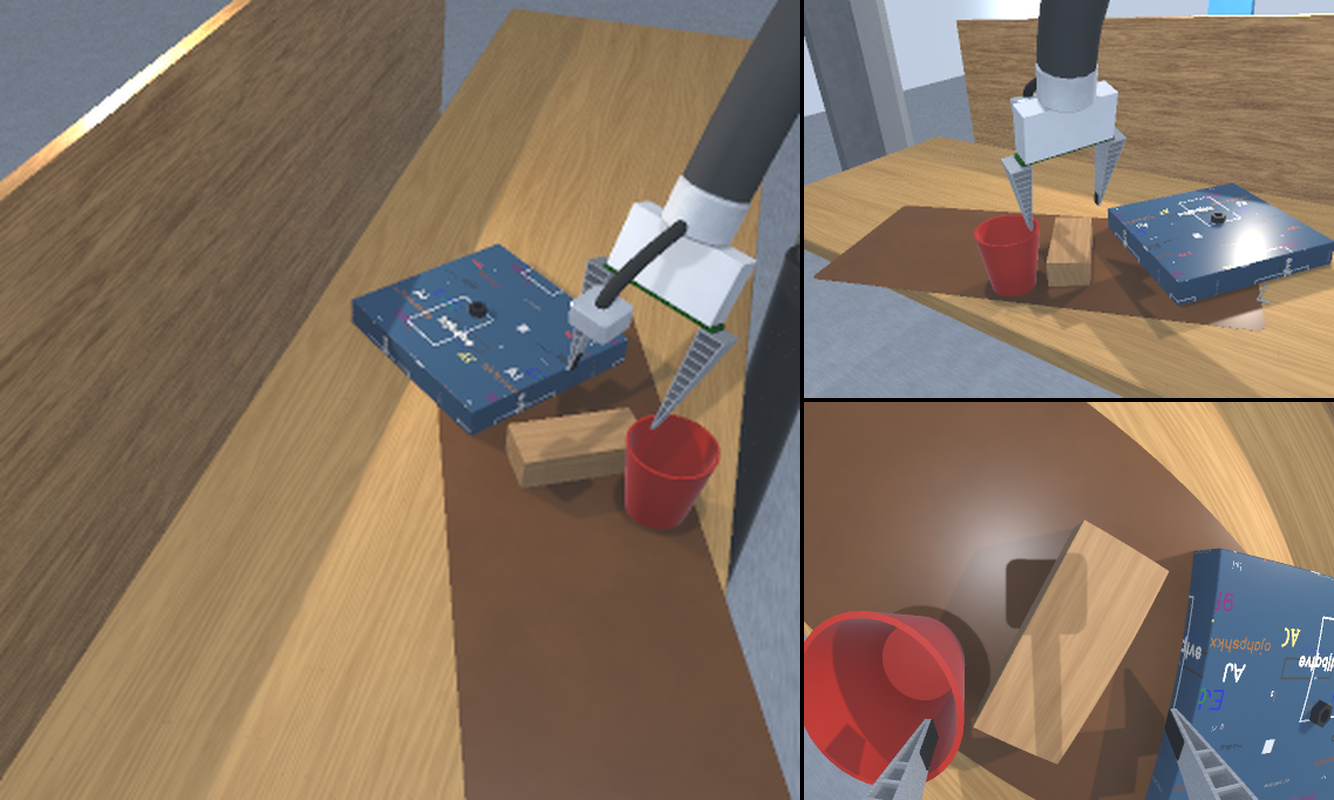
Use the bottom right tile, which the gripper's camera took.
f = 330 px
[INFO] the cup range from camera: 20.2 centimetres.
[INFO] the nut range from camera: 19.4 centimetres.
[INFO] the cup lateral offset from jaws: 11.0 centimetres to the left.
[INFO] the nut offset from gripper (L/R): 22.1 centimetres to the right.
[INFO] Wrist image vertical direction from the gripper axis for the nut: Down.
